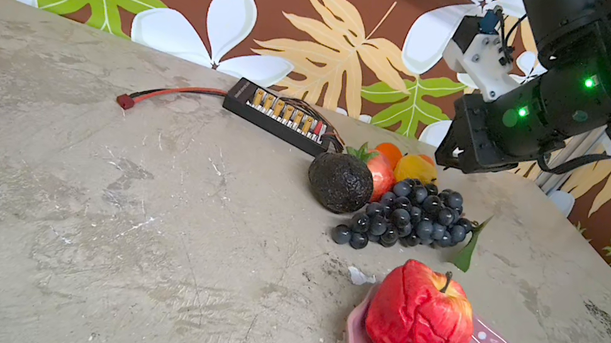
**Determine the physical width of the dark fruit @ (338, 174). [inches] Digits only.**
2.6

